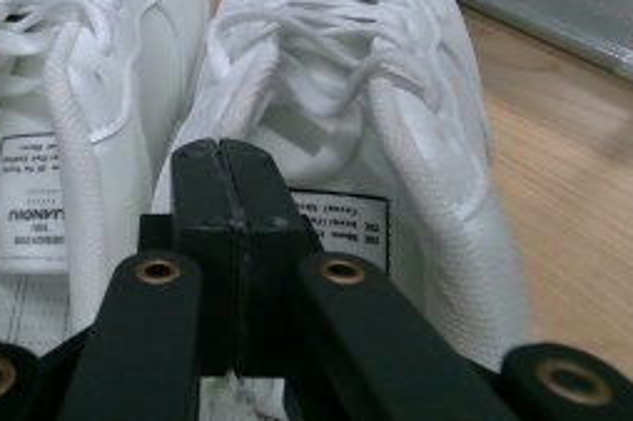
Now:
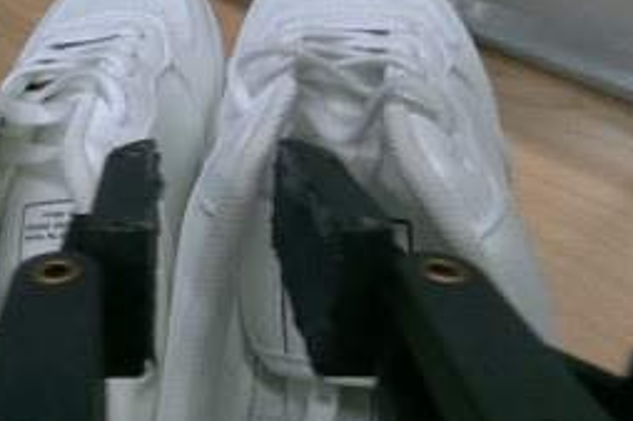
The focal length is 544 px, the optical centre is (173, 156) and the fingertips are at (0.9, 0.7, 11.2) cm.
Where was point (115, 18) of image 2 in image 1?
out of view
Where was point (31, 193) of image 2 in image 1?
[9, 125]
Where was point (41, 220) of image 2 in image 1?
[18, 153]
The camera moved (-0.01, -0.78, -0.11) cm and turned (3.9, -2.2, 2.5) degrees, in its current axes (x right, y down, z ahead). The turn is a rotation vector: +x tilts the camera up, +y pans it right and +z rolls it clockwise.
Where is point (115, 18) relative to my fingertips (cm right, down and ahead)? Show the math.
Same point in image 1: out of view, so can't triangulate
Depth by eye ≈ 21.6 cm
Right of the camera = (x - centre x) × depth / focal length = (115 - 173) × 21.6 / 544 = -2.3 cm
Down from the camera = (y - centre y) × depth / focal length = (18 - 156) × 21.6 / 544 = -5.5 cm
From the fingertips = (right, down, depth) - fingertips = (-2.3, -5.5, 21.6) - (0.9, 0.7, 11.2) = (-3.2, -6.2, 10.4) cm
Would closing now pinch that exact spot? no
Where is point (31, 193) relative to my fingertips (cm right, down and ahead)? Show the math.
Same point in image 1: (9, 125)
Lens distortion: small
Without the rotation = (9, 125) rotated by (-3.9, 2.2, -2.5) degrees = (31, 169)
Shift in y = 169 - 193 = -24 px
Pixels from centre = 169 - 156 = 13 px
Depth = (focal length × move down - pixels from centre × move ahead) / shift = (544 × (-0.78) - 13 × (-0.11)) / (-24) = (-424.32 - (-1.43)) / (-24) = -422.89 / (-24) = 17.6 cm
Right of the camera = (x - centre x) × depth / focal length = (31 - 173) × 17.6 / 544 = -4.6 cm
Down from the camera = (y - centre y) × depth / focal length = (193 - 156) × 17.6 / 544 = 1.2 cm
From the fingertips = (right, down, depth) - fingertips = (-4.6, 1.2, 17.6) - (0.9, 0.7, 11.2) = (-5.5, 0.5, 6.4) cm
Would closing now pinch that exact spot? no
